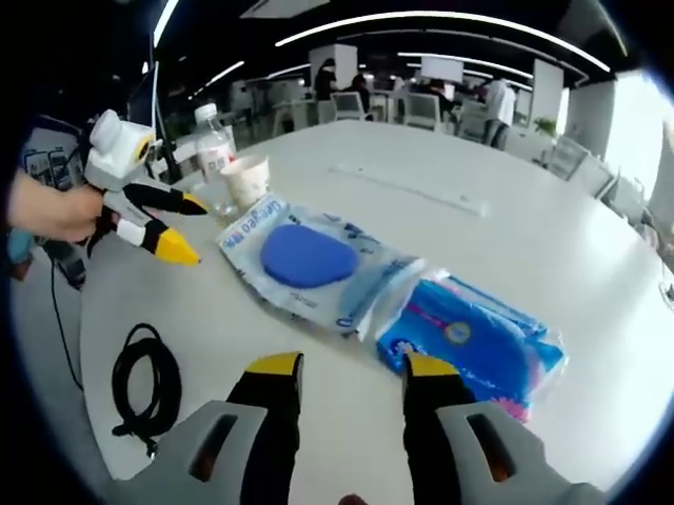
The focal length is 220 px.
farther from camera: the spot at <312, 135> or the blue tissue pack at <474, 342>? Answer in JSON.
Answer:
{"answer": "spot at <312, 135>"}
Is it the spot at <364, 279> or the spot at <258, 177> that's closer to the camera? Answer in JSON.
Answer:
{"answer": "spot at <364, 279>"}
Judging from the image, how far is the blue tissue pack at <474, 342> from the spot at <364, 279>? Answer in mm. Answer in JSON.
Answer:
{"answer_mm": 106}
Tell me the distance from the viewpoint to the spot at <373, 325>. Answer in mm. Answer in JSON.
Answer:
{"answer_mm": 148}
